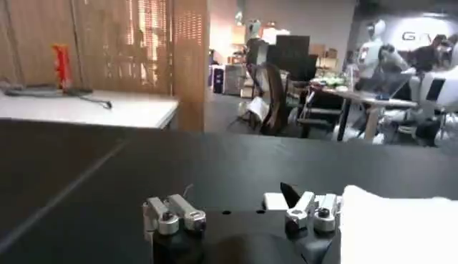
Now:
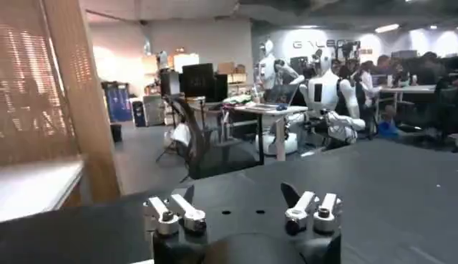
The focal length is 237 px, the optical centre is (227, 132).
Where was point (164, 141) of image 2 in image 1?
[237, 111]
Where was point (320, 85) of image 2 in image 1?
[441, 81]
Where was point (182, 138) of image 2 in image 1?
[257, 111]
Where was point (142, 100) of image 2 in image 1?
[223, 68]
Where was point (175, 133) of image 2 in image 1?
[252, 104]
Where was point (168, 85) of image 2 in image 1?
[256, 55]
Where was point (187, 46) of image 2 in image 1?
[279, 21]
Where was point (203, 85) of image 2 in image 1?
[295, 58]
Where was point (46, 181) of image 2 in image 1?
[150, 108]
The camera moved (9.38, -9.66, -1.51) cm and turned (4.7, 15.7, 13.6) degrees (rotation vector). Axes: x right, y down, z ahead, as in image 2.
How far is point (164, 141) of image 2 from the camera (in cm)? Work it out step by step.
In image 1: (237, 111)
Lens distortion: small
Corrected for the turn = (237, 111) rotated by (-4.7, -15.7, -13.6) degrees = (169, 136)
Disparity in x = 169 − 164 = 5 px, too small to triangulate
Estimated depth ≈ 474.3 cm
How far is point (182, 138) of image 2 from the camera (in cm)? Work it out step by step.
In image 1: (257, 111)
Lens distortion: small
Corrected for the turn = (257, 111) rotated by (-4.7, -15.7, -13.6) degrees = (189, 132)
Disparity in x = 189 − 182 = 7 px, too small to triangulate
Estimated depth ≈ 357.1 cm
